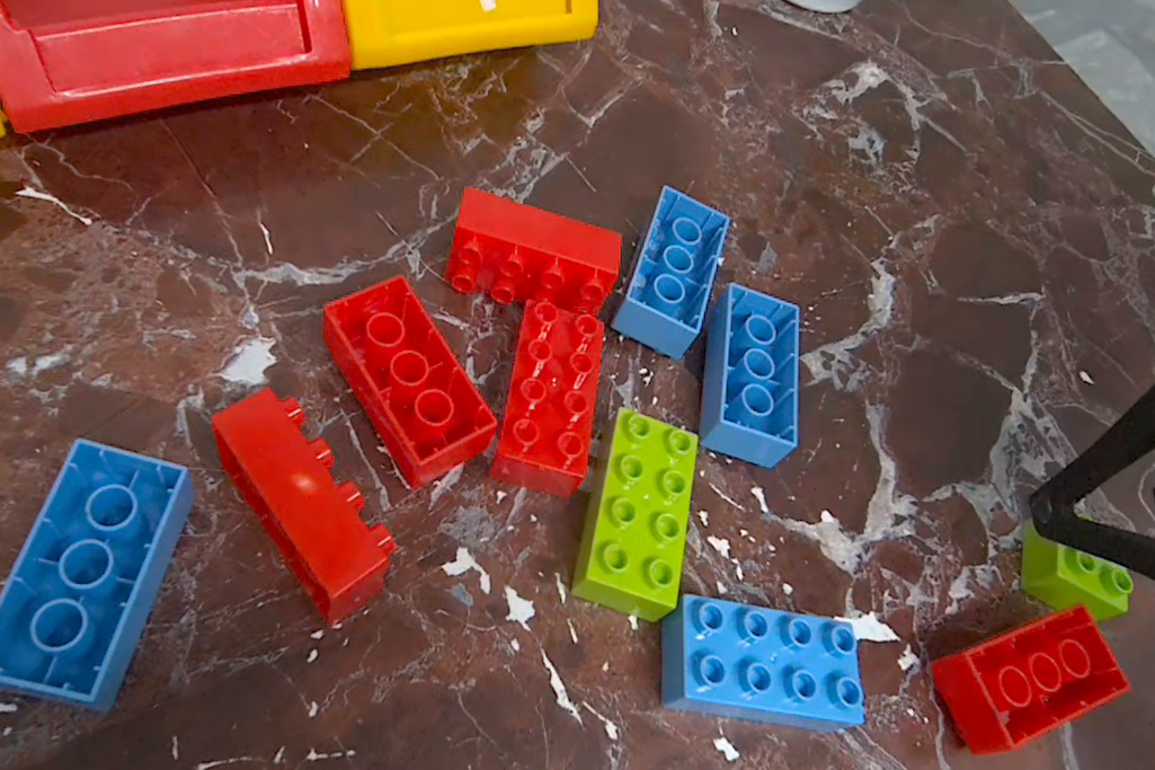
> Could you tell me whether the blue studded plastic brick at (61, 634) would fit into a gap 2 inches wide?
[A] Yes
[B] No
A
> Looking at this photo, what's the depth of the blue studded plastic brick at (61, 634)?
[A] 15.3 inches
[B] 8.1 inches
[C] 2.3 inches
[D] 4.3 inches
B
